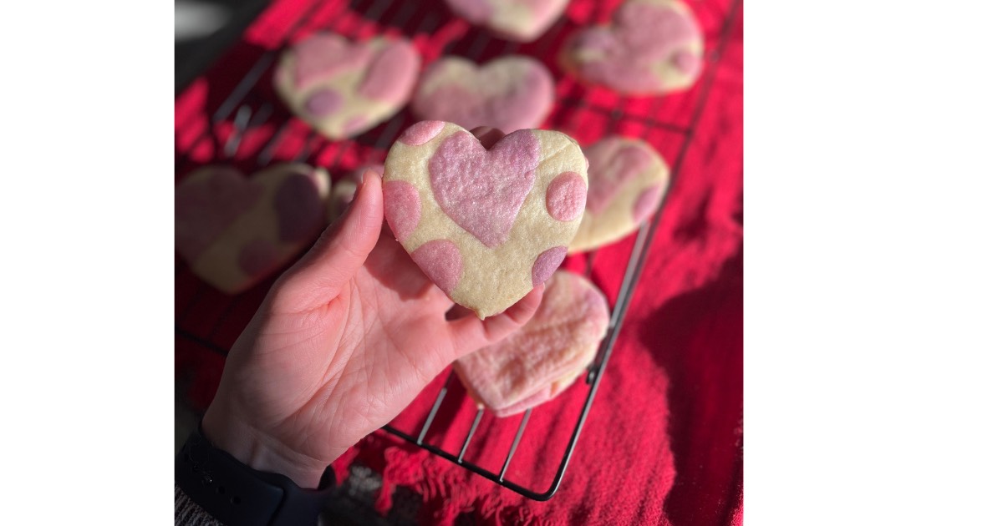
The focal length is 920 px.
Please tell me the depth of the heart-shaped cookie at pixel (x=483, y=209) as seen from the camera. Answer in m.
Roughly 0.374m
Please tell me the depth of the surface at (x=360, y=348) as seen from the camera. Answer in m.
Roughly 0.399m
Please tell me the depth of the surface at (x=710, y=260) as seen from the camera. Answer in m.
Roughly 0.541m
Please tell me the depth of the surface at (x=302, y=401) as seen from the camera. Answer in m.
Roughly 0.383m
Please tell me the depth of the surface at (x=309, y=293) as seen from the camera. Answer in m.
Roughly 0.372m
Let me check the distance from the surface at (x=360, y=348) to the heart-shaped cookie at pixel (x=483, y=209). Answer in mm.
Roughly 83mm
